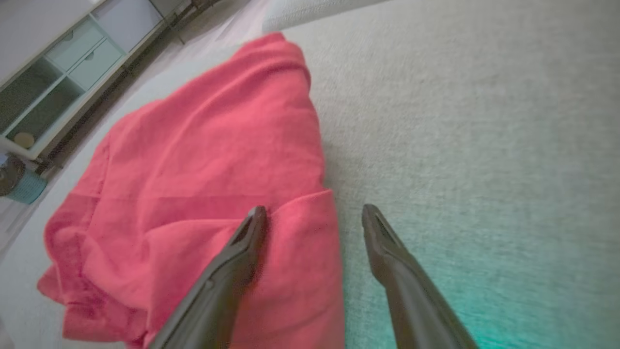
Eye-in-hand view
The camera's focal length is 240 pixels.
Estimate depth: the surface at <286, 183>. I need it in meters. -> roughly 0.103 meters
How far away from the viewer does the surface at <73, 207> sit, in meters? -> roughly 0.140 meters
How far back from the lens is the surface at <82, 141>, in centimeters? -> roughly 160.3 centimeters
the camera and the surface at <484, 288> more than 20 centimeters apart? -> no
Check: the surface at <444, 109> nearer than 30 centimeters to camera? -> yes
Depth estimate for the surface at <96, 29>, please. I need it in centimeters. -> roughly 160.7 centimeters
